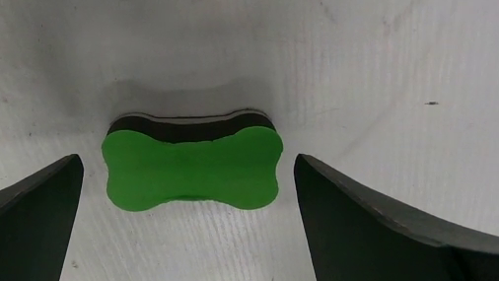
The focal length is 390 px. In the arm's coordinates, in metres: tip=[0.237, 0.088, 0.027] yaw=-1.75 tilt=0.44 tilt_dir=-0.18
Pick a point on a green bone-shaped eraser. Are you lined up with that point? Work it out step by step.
Green bone-shaped eraser: at (191, 166)
Going straight down, the gripper lands at: (193, 162)
Offset right in the image ≈ -0.001 m
Offset up in the image ≈ -0.001 m
Image right, in the arm's axes = (cos(yaw), sin(yaw)) = (cos(-1.75), sin(-1.75)) = (-0.178, -0.984)
Image up, in the arm's axes = (-sin(yaw), cos(yaw)) = (0.984, -0.178)
Move = offset right * image right + offset up * image up = -0.001 * (-0.178, -0.984) + (-0.001) * (0.984, -0.178) = (-0.001, 0.001) m
New position = tip + move = (0.237, 0.088) + (-0.001, 0.001) = (0.236, 0.089) m
Distance to move = sqrt((-0.001)^2 + 0.001^2) = 0.001 m
Lined up (within 0.02 m)? 0.001 < 0.02, so yes
